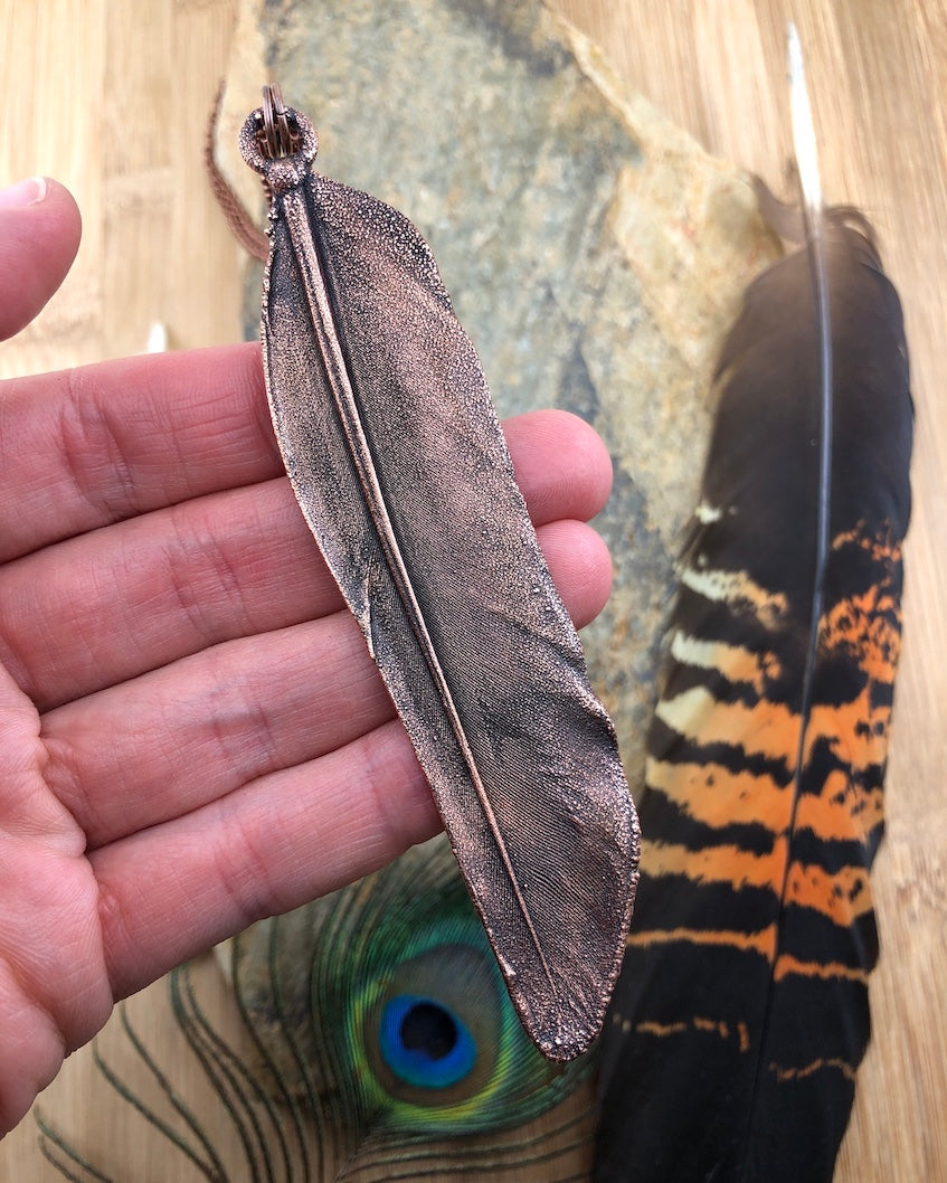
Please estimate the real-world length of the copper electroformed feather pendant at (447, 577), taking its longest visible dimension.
approx. 4.8 in
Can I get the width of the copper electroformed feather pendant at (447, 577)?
approx. 0.9 in
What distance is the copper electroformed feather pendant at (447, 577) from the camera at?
approx. 7.2 in
